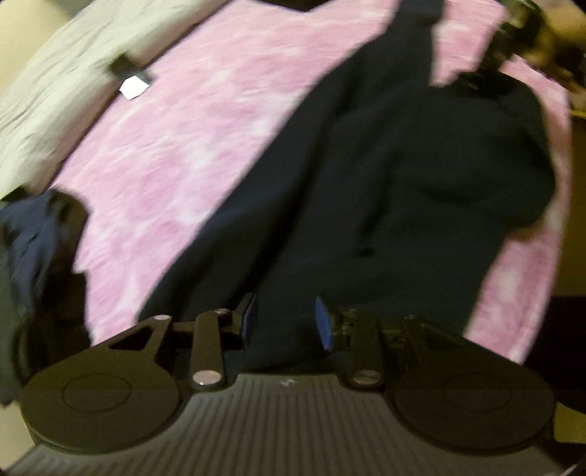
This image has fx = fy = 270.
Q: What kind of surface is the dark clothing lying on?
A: It is lying on a pink and white patterned cloth that looks like a bed cover.
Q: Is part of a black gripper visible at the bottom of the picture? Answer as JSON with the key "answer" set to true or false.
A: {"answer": true}
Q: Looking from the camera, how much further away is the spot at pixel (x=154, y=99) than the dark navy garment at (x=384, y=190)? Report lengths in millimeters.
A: 230 millimetres
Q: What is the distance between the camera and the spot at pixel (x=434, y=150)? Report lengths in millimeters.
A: 272 millimetres
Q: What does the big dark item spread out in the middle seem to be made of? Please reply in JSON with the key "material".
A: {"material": "fabric"}
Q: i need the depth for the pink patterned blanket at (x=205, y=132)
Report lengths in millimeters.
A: 407 millimetres
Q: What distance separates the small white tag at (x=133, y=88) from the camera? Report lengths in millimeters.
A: 540 millimetres
